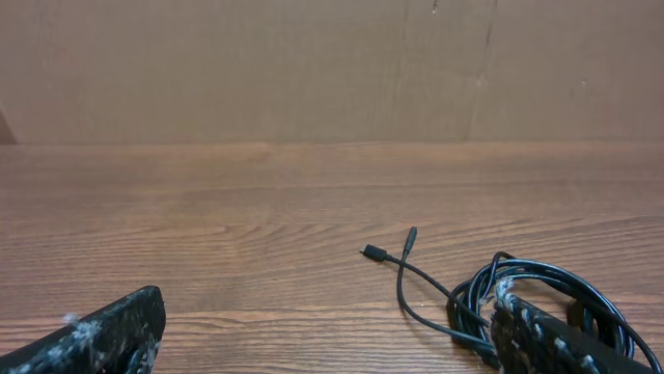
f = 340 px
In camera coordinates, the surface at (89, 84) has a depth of 54 centimeters.
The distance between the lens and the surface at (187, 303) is 30 centimeters.
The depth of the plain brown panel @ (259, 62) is 54 centimeters.
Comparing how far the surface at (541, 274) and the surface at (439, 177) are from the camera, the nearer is the surface at (541, 274).
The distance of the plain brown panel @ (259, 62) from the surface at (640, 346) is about 55 centimeters.
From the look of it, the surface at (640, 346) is 23 centimeters from the camera.
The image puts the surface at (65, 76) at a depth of 53 centimeters.
